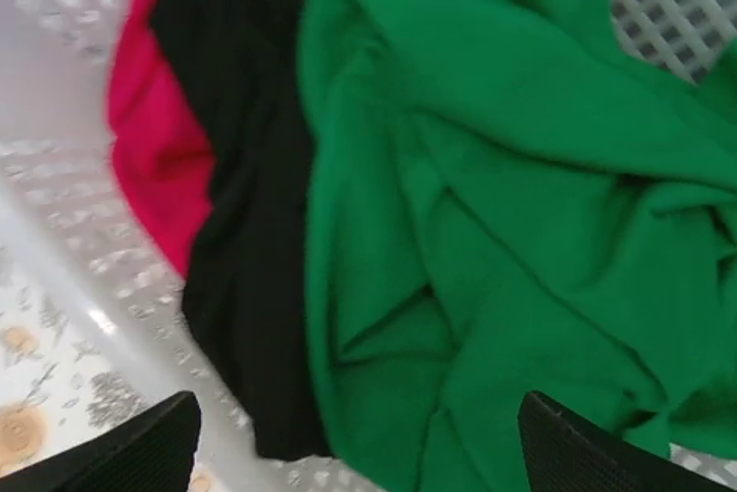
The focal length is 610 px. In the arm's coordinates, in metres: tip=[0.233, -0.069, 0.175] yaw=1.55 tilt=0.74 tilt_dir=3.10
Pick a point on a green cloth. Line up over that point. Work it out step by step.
Green cloth: at (615, 237)
Going straight down, the gripper lands at: (356, 363)
Gap right in the image ≈ 0.081 m
Gap up in the image ≈ 0.043 m
Image right, in the arm's axes = (cos(yaw), sin(yaw)) = (cos(1.55), sin(1.55)) = (0.021, 1.000)
Image up, in the arm's axes = (-sin(yaw), cos(yaw)) = (-1.000, 0.021)
Move = gap right × image right + gap up × image up = 0.081 × (0.021, 1.000) + 0.043 × (-1.000, 0.021) = (-0.041, 0.082) m
Target = tip + move = (0.233, -0.069) + (-0.041, 0.082) = (0.192, 0.013) m
Length of the move = √((-0.041)² + 0.082²) = 0.092 m
Lined up to begin with (within 0.02 m)? 0.092 ≥ 0.02, so no
